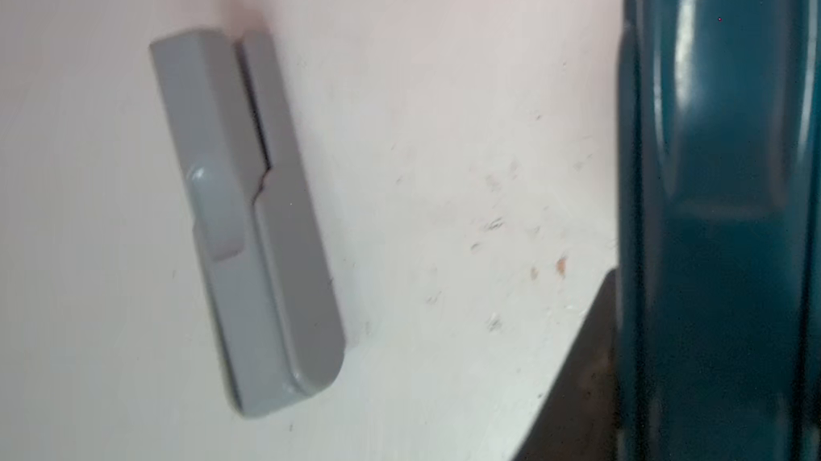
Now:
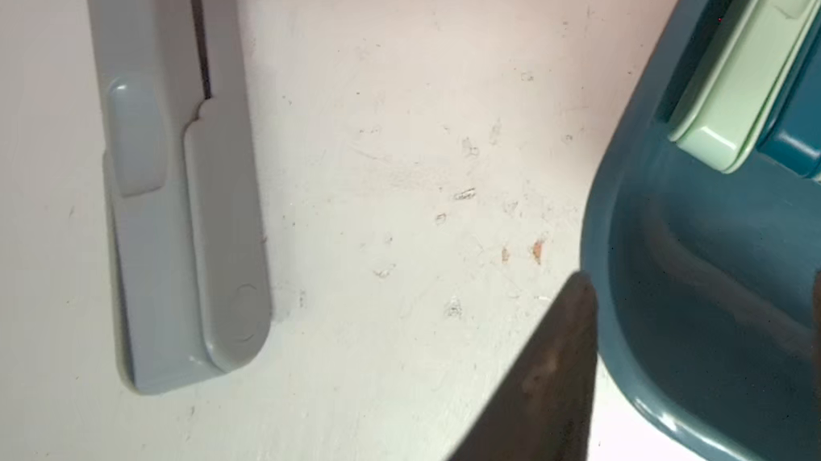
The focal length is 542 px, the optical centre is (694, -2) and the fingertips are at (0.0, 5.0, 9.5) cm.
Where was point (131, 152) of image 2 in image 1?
[214, 224]
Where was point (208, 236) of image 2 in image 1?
[285, 285]
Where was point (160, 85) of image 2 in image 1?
[229, 165]
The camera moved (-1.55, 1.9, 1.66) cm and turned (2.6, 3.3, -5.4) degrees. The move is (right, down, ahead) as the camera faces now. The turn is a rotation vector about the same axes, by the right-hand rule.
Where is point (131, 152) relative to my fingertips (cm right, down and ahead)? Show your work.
Match in image 1: (214, 224)
Lens distortion: small, but non-square pixels can throw off triangulation
Estimated depth ~ 16.7 cm
Right of the camera ~ -17.4 cm
Down from the camera ~ 4.5 cm
From the fingertips = (right, down, depth) - fingertips = (-17.4, 4.5, 16.7) - (0.0, 5.0, 9.5) = (-17.4, -0.5, 7.2) cm
If I closed now, would that point be between the fingertips? no
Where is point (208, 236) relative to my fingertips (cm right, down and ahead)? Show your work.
Match in image 1: (285, 285)
Lens distortion: small, but non-square pixels can throw off triangulation
Estimated depth ~ 17.1 cm
Right of the camera ~ -15.4 cm
Down from the camera ~ 7.1 cm
From the fingertips = (right, down, depth) - fingertips = (-15.4, 7.1, 17.1) - (0.0, 5.0, 9.5) = (-15.4, 2.1, 7.6) cm
If I closed now, would that point be between the fingertips? no
